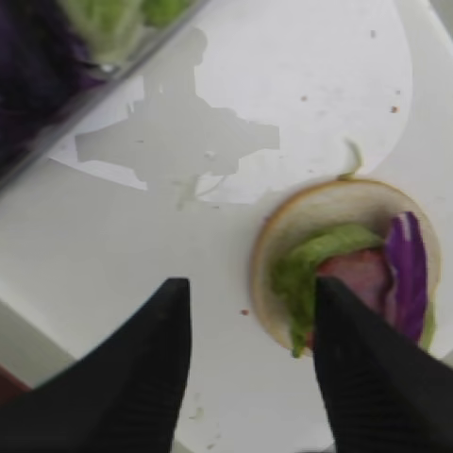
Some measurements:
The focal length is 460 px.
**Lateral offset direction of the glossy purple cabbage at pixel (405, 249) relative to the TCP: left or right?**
right

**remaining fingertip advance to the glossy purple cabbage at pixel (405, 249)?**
7.2 cm

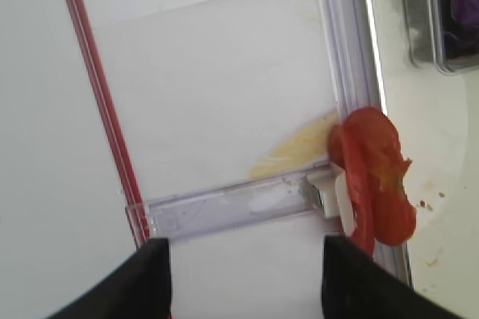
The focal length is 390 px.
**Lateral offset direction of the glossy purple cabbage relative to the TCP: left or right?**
right

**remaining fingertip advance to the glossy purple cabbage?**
15.7 cm

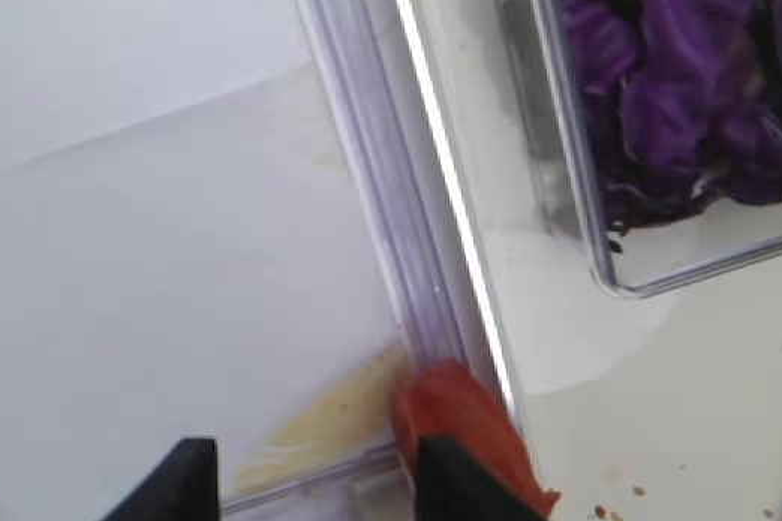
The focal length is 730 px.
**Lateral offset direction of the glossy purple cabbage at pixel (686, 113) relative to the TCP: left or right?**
right

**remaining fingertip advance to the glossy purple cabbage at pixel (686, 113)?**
10.2 cm

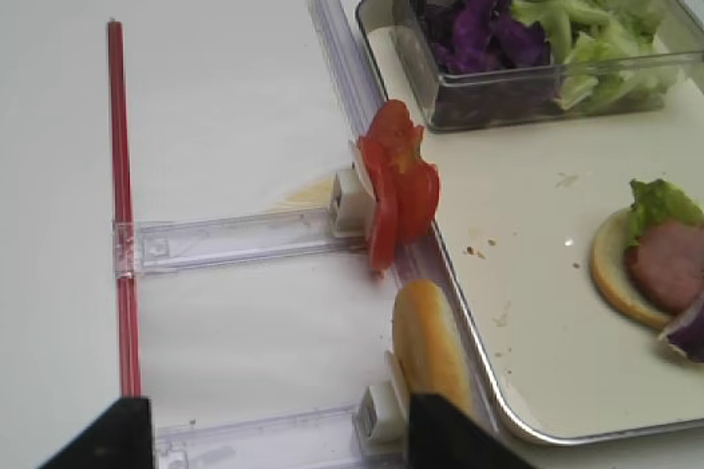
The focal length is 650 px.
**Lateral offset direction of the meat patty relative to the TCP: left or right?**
right

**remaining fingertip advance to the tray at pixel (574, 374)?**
21.2 cm

